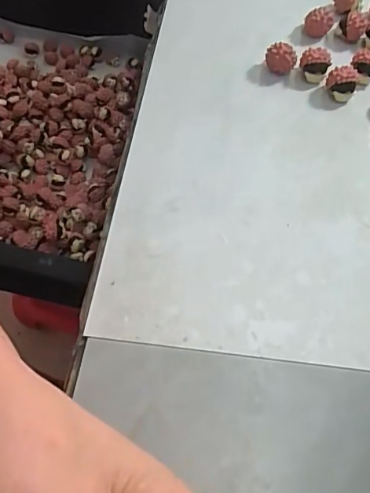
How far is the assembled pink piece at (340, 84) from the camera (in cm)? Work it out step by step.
Edge pixels: (342, 66), (342, 103)
Actual span ≈ 2.4 cm
Span in the image = 103 − 66 = 37 px
Focal length ≈ 460 px
Depth = focal length × actual span / span in the image = 460 × 2.4 / 37 = 29.8 cm
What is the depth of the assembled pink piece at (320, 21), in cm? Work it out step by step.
Edge pixels: (319, 7), (319, 38)
Actual span ≈ 2.3 cm
Span in the image = 38 − 7 = 31 px
Depth = focal length × actual span / span in the image = 460 × 2.3 / 31 = 34.1 cm
